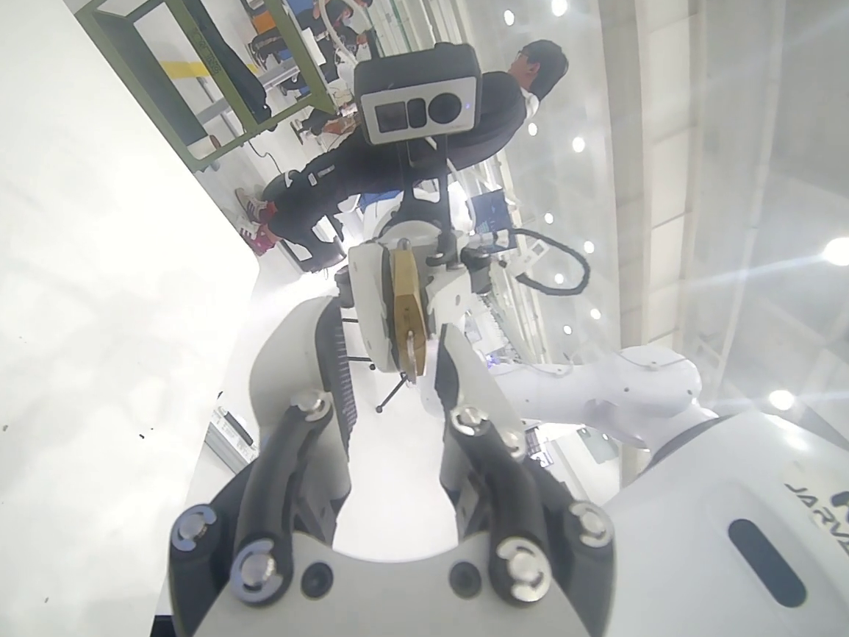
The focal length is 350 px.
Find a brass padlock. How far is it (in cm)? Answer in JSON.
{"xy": [406, 301], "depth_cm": 13.8}
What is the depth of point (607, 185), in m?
3.947
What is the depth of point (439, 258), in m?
0.176
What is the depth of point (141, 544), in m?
0.228
